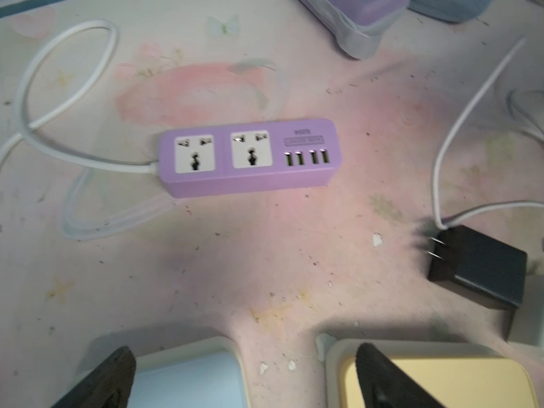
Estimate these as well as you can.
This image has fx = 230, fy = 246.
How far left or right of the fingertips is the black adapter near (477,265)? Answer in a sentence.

The left/right gap between the gripper fingers and the black adapter near (477,265) measures 18.1 cm right.

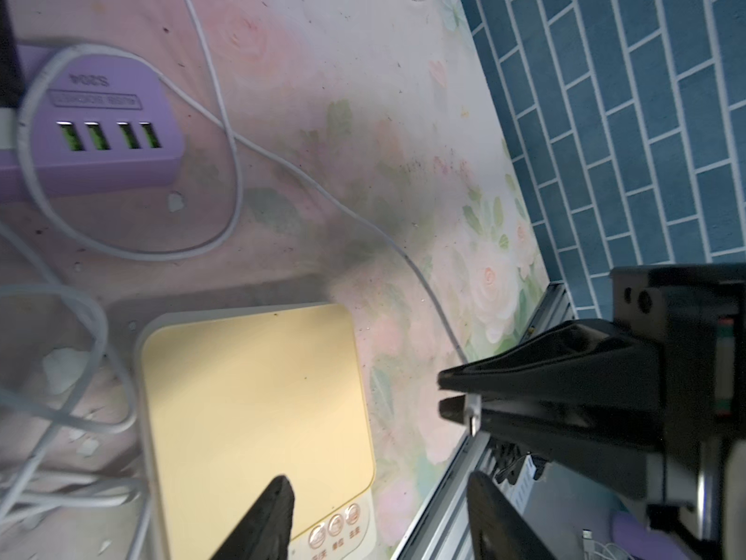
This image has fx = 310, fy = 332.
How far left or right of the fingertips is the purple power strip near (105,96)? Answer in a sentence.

The left/right gap between the gripper fingers and the purple power strip near (105,96) measures 13.1 cm left.

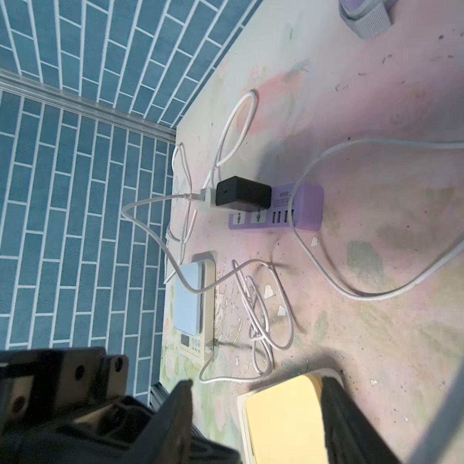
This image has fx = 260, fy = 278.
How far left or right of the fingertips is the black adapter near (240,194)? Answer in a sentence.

The left/right gap between the gripper fingers and the black adapter near (240,194) measures 1.3 cm left.

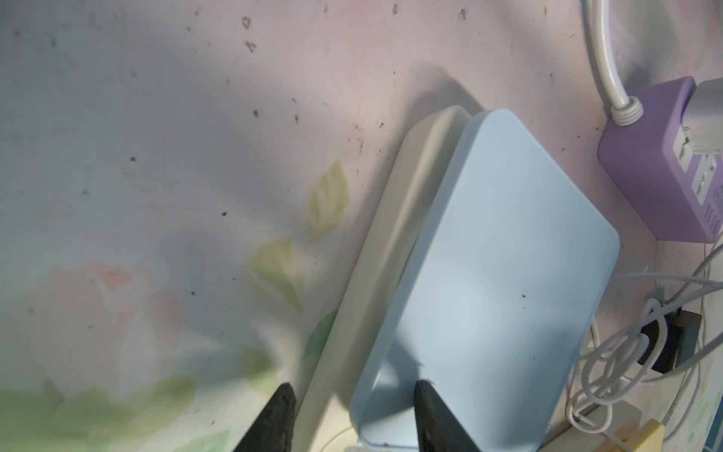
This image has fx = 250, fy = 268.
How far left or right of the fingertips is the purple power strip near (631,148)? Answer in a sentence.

The left/right gap between the gripper fingers and the purple power strip near (631,148) measures 18.0 cm right.

